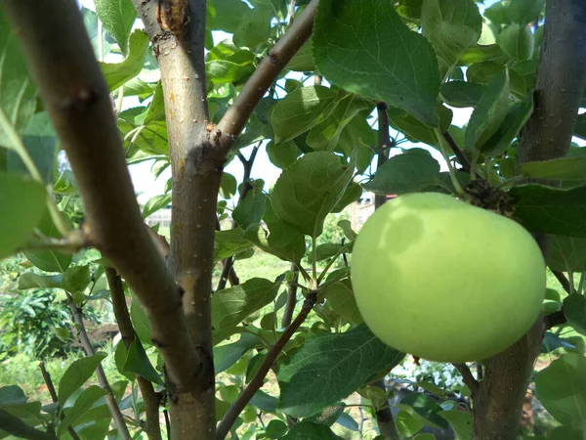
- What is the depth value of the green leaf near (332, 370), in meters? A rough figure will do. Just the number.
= 0.36
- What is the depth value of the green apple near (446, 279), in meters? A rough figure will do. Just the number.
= 0.29
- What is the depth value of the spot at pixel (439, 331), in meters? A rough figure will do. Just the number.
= 0.29
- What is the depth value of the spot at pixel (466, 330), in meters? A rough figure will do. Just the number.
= 0.29
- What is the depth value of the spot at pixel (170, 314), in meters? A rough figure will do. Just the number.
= 0.28
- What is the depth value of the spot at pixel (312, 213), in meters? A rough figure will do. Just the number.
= 0.39
